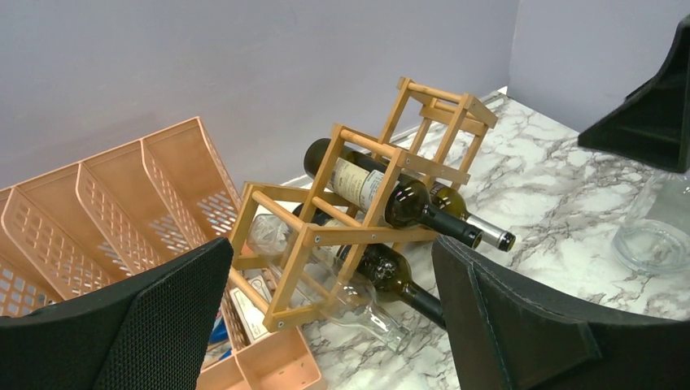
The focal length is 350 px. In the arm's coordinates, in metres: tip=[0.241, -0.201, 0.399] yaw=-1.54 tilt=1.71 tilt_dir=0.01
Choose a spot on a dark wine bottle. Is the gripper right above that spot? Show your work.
Dark wine bottle: at (384, 266)
Spot straight below the gripper: below the picture
Error right in the picture ≈ 0.018 m
Error up in the picture ≈ 0.194 m
Picture right, in the arm's axes = (cos(yaw), sin(yaw)) = (cos(-1.54), sin(-1.54)) = (0.031, -1.000)
Picture up, in the arm's axes = (-sin(yaw), cos(yaw)) = (1.000, 0.031)
Move = error right × picture right + error up × picture up = 0.018 × (0.031, -1.000) + 0.194 × (1.000, 0.031) = (0.195, -0.012) m
Target = tip + move = (0.241, -0.201) + (0.195, -0.012) = (0.436, -0.213) m
Length of the move = √(0.195² + (-0.012)²) = 0.195 m
Lined up (within 0.02 m)? 0.195 ≥ 0.02, so no
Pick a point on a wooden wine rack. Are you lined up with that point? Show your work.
Wooden wine rack: at (358, 233)
Spot straight below the gripper: below the picture
Error right in the picture ≈ -0.007 m
Error up in the picture ≈ 0.185 m
Picture right, in the arm's axes = (cos(yaw), sin(yaw)) = (cos(-1.54), sin(-1.54)) = (0.031, -1.000)
Picture up, in the arm's axes = (-sin(yaw), cos(yaw)) = (1.000, 0.031)
Move = error right × picture right + error up × picture up = -0.007 × (0.031, -1.000) + 0.185 × (1.000, 0.031) = (0.185, 0.013) m
Target = tip + move = (0.241, -0.201) + (0.185, 0.013) = (0.426, -0.188) m
Length of the move = √(0.185² + 0.013²) = 0.185 m
Lined up (within 0.02 m)? 0.185 ≥ 0.02, so no
